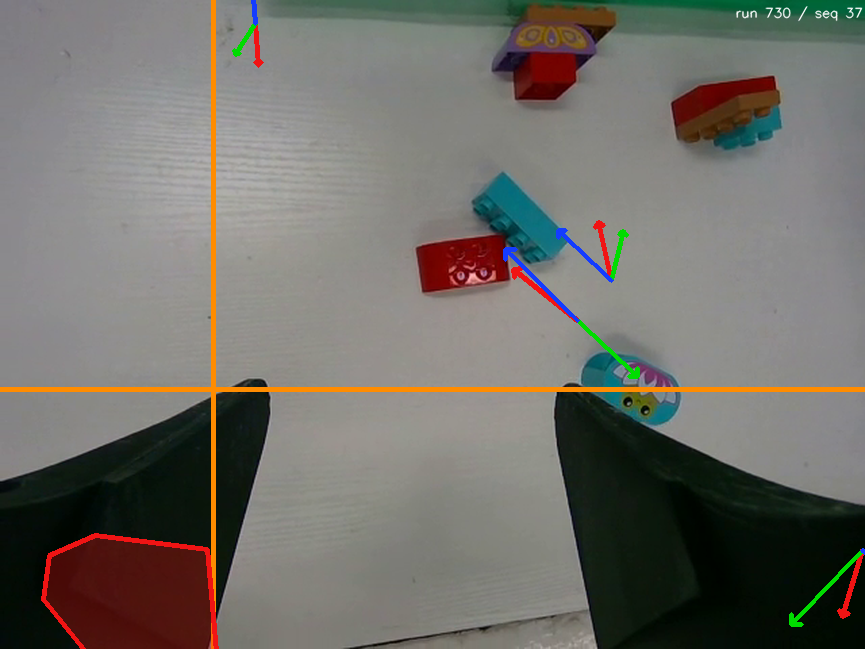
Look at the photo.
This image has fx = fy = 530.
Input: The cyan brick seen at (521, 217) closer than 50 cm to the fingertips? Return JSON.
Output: {"result": true}
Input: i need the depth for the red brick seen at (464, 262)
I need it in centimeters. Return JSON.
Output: {"result_cm": 34.6}
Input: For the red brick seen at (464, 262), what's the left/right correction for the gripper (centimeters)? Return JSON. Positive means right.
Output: {"right_cm": 2.9}
